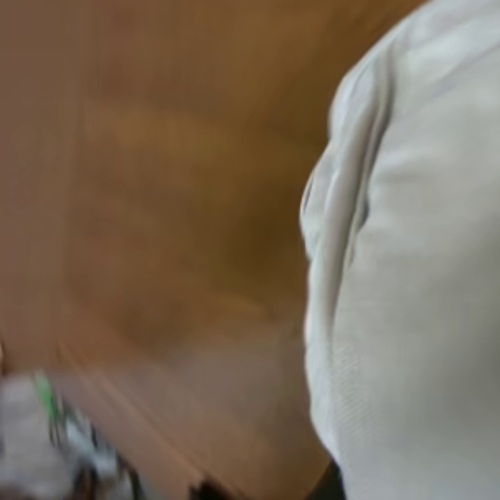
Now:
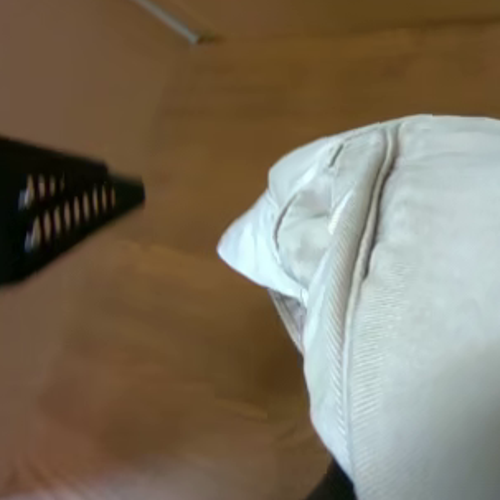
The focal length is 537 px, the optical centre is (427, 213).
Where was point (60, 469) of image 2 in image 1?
[91, 353]
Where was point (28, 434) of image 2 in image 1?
[61, 316]
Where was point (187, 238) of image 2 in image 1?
[159, 93]
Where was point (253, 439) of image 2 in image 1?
[257, 338]
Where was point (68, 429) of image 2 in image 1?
[90, 314]
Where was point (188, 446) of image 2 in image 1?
[195, 340]
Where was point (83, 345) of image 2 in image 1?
[87, 224]
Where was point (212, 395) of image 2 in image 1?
[209, 284]
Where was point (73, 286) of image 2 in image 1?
[65, 158]
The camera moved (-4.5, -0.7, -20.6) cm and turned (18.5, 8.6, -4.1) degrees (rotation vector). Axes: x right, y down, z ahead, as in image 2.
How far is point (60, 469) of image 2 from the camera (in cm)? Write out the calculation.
Same point in image 1: (91, 353)
Lens distortion: too large to triangulate
Depth by eye ~ 75.7 cm
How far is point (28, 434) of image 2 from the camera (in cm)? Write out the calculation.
Same point in image 1: (61, 316)
Lens distortion: too large to triangulate
Depth by eye ~ 81.2 cm
